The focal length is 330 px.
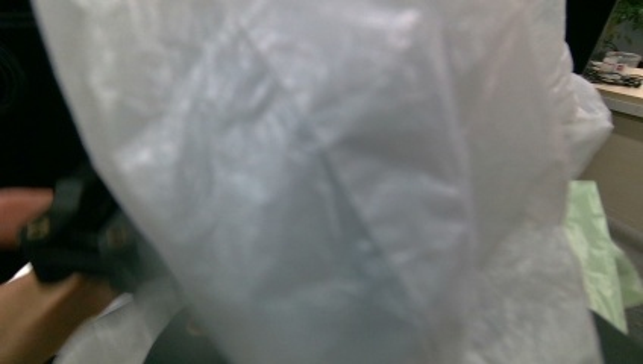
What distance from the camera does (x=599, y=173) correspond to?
4.698 ft

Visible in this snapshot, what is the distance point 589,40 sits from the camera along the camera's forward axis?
109.1 centimetres

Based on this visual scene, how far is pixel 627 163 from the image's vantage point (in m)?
1.331

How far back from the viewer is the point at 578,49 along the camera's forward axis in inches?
43.43

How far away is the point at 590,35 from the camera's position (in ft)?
3.557

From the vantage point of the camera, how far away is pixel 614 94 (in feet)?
4.362

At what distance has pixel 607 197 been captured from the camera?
1.421m
